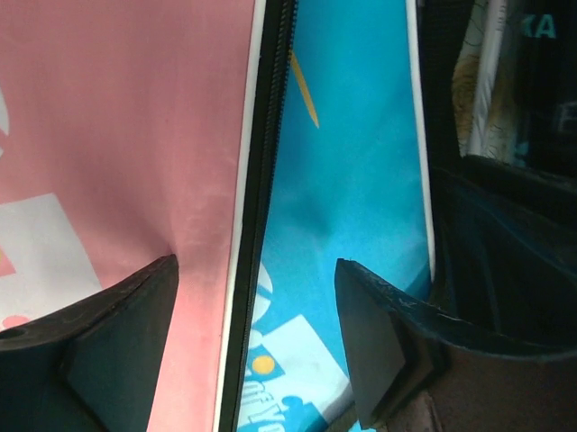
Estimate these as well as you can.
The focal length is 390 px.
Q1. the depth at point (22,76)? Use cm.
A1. approximately 11.7 cm

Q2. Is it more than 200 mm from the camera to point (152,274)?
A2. no

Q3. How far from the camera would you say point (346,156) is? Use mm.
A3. approximately 149 mm

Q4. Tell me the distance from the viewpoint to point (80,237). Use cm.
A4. approximately 14.5 cm

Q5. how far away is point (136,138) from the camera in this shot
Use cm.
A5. approximately 13.0 cm

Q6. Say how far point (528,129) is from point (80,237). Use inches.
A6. approximately 7.2 in

